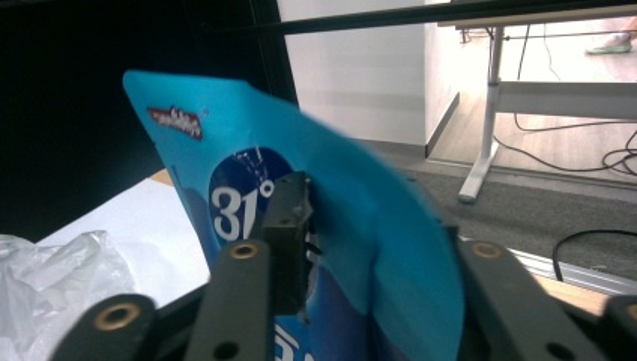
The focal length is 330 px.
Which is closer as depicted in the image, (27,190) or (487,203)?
(27,190)

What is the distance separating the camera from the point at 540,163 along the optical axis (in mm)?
1499

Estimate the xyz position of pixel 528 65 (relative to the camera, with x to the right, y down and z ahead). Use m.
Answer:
(0.992, -0.541, 1.529)

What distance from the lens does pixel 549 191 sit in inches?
52.51

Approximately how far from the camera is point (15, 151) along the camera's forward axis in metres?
1.041

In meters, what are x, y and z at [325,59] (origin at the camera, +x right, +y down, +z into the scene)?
(0.038, -0.631, 1.706)

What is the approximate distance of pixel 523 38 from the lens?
141.9 cm

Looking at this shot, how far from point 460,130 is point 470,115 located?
22.4 centimetres

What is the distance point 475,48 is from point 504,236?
1806 millimetres

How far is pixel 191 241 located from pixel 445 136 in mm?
1701

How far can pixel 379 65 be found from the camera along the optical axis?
1.573m

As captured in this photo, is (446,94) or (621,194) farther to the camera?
(446,94)

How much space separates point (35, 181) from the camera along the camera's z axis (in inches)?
43.17

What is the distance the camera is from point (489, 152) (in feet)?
5.069

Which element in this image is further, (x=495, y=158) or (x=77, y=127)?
(x=495, y=158)

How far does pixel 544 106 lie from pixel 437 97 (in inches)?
20.14

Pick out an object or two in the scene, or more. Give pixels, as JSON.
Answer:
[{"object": "pouch", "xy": [361, 224]}]

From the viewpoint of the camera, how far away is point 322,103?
6.147 feet
